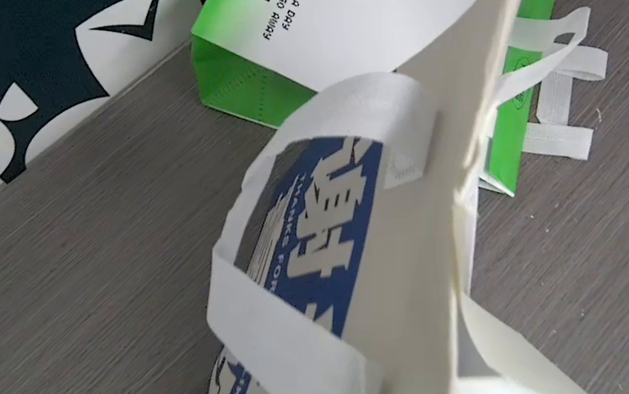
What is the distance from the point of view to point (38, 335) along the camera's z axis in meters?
0.403

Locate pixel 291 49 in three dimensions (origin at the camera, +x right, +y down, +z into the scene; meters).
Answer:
(-0.017, -0.102, 0.382)

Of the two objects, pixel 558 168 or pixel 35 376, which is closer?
pixel 35 376

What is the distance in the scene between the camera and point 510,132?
430 millimetres

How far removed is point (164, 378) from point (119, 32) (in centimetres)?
27.5

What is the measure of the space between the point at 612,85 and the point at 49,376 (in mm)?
502

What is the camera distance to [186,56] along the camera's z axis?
1.620 ft

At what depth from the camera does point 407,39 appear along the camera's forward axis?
1.362ft

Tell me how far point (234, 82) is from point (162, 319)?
179 mm

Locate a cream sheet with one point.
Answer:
(433,281)

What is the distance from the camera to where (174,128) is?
1.524 feet

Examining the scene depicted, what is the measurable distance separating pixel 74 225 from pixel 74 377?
0.372 ft

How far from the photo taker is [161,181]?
44.6cm

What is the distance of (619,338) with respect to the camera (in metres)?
0.389

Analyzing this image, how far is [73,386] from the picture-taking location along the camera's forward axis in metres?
0.389

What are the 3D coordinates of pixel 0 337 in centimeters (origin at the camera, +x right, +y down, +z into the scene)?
(-24.3, 10.0, 40.3)
